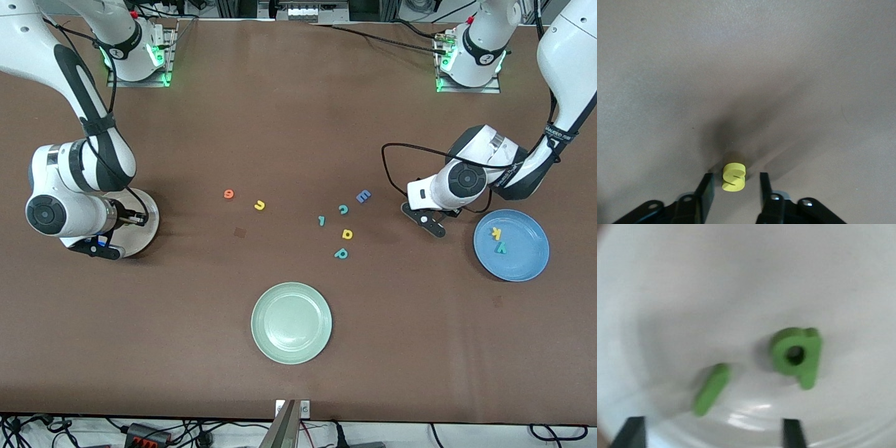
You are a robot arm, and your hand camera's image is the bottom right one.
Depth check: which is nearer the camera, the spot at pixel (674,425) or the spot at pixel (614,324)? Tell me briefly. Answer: Looks like the spot at pixel (614,324).
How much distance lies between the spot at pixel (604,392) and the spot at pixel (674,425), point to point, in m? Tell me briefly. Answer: It's about 0.046 m.
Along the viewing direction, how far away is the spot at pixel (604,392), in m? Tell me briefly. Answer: About 0.184 m.
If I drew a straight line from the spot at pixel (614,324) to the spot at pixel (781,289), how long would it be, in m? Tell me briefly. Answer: Close to 0.077 m.
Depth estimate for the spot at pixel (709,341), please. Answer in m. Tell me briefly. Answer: Roughly 0.197 m.
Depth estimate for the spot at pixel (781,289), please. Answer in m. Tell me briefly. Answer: It's roughly 0.185 m from the lens.
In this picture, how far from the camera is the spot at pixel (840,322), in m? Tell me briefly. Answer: It's about 0.197 m away.
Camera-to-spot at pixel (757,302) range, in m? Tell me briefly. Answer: 0.188 m.
